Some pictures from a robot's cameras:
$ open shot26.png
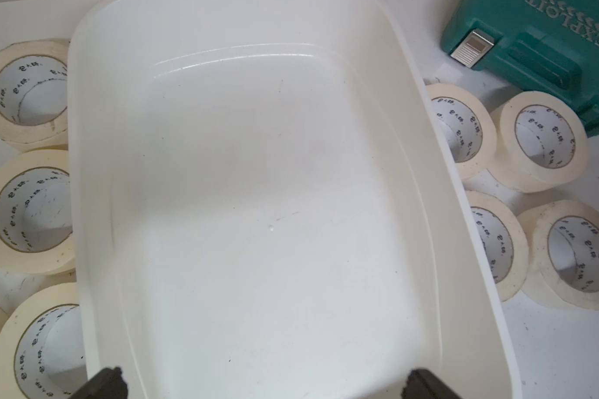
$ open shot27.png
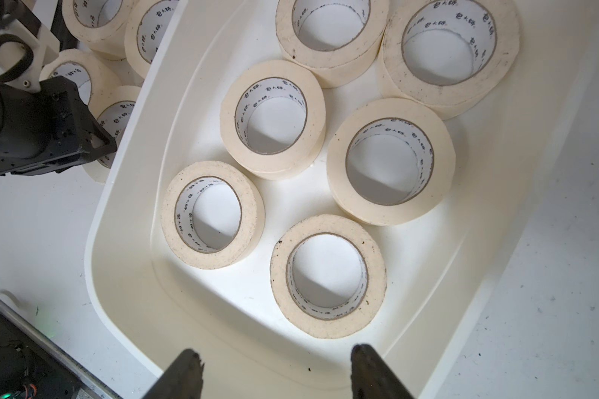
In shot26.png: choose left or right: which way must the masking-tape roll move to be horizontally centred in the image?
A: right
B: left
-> B
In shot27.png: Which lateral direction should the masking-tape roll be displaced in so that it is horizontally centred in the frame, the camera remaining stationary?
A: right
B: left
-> A
